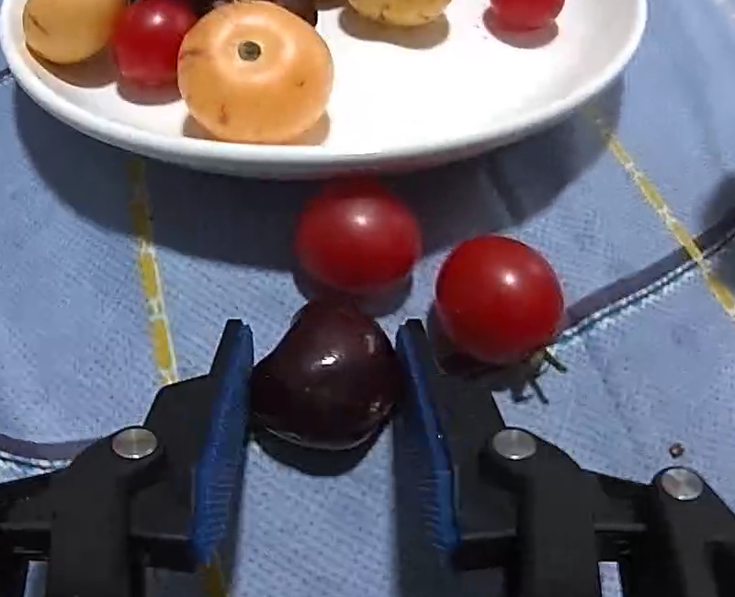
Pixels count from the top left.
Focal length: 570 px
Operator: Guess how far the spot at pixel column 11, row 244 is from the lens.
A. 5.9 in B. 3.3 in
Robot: A
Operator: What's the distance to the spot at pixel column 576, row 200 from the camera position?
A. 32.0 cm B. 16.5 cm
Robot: B
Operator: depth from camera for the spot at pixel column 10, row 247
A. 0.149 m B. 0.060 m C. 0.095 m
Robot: A
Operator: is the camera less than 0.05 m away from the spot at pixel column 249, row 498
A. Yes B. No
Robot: B
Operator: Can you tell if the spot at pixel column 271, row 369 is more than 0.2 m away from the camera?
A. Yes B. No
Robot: B
